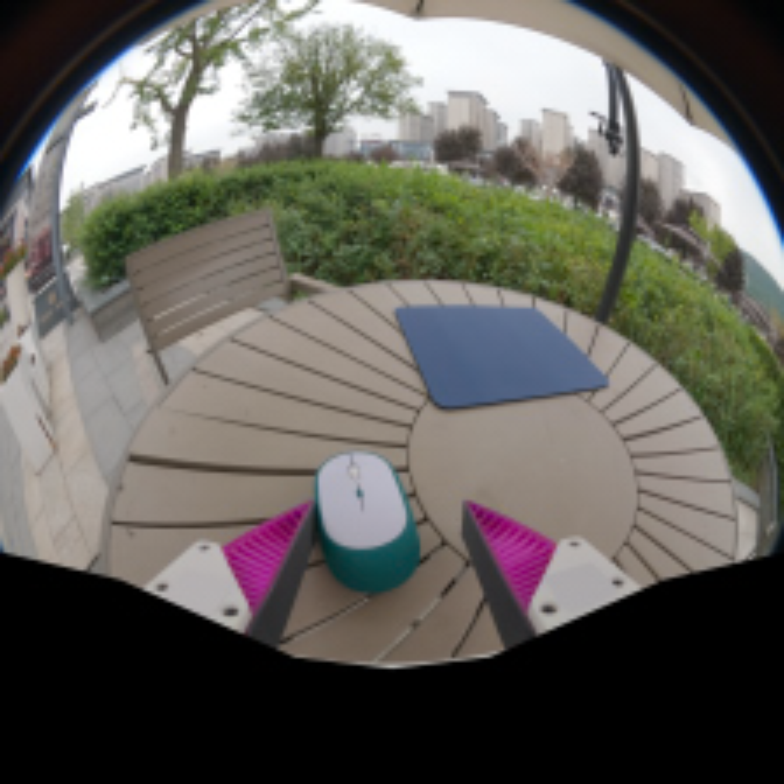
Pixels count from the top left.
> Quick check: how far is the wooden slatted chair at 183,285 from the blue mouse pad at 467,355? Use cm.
73.3 cm
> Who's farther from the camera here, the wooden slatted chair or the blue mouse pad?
The wooden slatted chair
